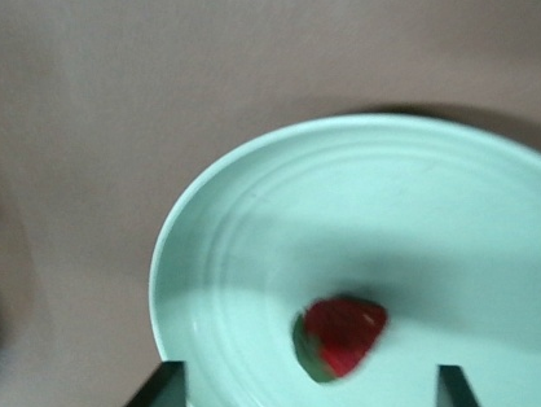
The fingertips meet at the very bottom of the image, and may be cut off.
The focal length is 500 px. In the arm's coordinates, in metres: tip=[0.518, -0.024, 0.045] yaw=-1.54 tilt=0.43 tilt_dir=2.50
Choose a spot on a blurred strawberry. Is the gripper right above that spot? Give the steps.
Blurred strawberry: pixel (339, 337)
Going straight down, the gripper lands at: (331, 356)
Offset right in the image ≈ 0.001 m
Offset up in the image ≈ 0.005 m
Image right, in the arm's axes = (cos(yaw), sin(yaw)) = (cos(-1.54), sin(-1.54)) = (0.031, -1.000)
Image up, in the arm's axes = (-sin(yaw), cos(yaw)) = (1.000, 0.031)
Move = offset right × image right + offset up × image up = 0.001 × (0.031, -1.000) + 0.005 × (1.000, 0.031) = (0.005, -0.001) m
New position = tip + move = (0.518, -0.024) + (0.005, -0.001) = (0.523, -0.025) m
Distance to move = √(0.005² + (-0.001)²) = 0.005 m
Lined up (within 0.02 m)? 0.005 < 0.02, so yes
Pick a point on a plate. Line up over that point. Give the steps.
Plate: pixel (506, 271)
Going straight down, the gripper lands at: (331, 356)
Offset right in the image ≈ 0.058 m
Offset up in the image ≈ 0.030 m
Image right, in the arm's axes = (cos(yaw), sin(yaw)) = (cos(-1.54), sin(-1.54)) = (0.031, -1.000)
Image up, in the arm's axes = (-sin(yaw), cos(yaw)) = (1.000, 0.031)
Move = offset right × image right + offset up × image up = 0.058 × (0.031, -1.000) + 0.030 × (1.000, 0.031) = (0.032, -0.057) m
New position = tip + move = (0.518, -0.024) + (0.032, -0.057) = (0.550, -0.081) m
Distance to move = √(0.032² + (-0.057)²) = 0.065 m
Lined up to begin with (within 0.02 m)? 0.065 ≥ 0.02, so no
